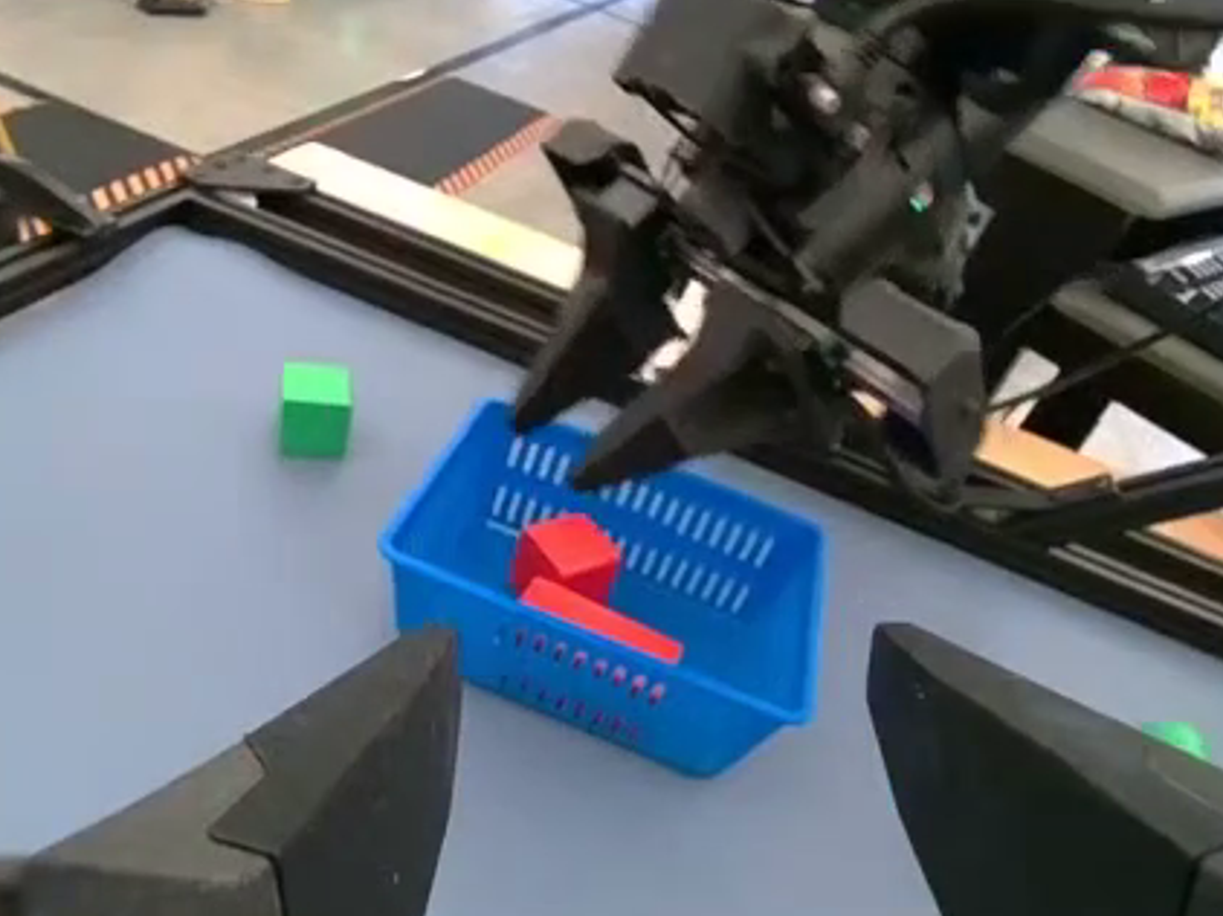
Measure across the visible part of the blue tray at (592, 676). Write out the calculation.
Physical size ≈ 15.4 cm
Edge pixels: (405, 502), (816, 676)
Size in the image = √((816 − 405)² + (676 − 502)²) = 446 px
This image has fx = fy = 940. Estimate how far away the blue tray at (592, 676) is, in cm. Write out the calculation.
Distance from the camera = focal length × physical size / size in the image = 940 × 15.4 / 446 = 32.5 cm
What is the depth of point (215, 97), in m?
2.95
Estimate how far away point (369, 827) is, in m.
0.08
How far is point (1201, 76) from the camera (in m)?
0.84
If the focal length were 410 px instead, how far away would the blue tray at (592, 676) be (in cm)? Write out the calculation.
Distance from the camera = focal length × physical size / size in the image = 410 × 15.4 / 446 = 14.2 cm
